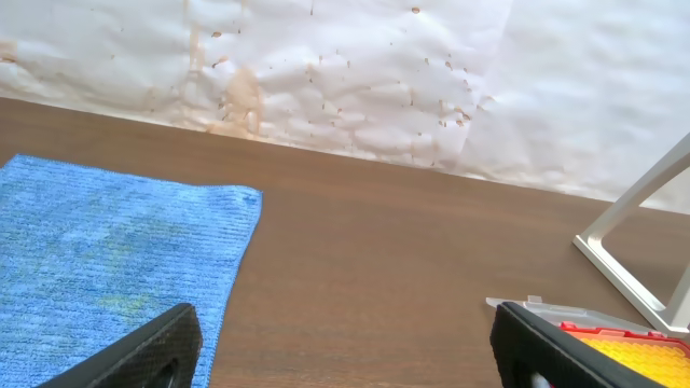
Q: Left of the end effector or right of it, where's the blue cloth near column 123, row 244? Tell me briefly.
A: Left, judging by the image.
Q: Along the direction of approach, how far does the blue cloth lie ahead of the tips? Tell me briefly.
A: About 191 mm along the axis.
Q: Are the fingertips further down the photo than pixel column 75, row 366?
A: No.
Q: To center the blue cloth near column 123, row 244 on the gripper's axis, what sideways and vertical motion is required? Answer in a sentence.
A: Shift 217 mm left and 115 mm down.
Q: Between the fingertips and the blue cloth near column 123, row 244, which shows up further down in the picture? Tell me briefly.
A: In the picture, the fingertips appear further down.
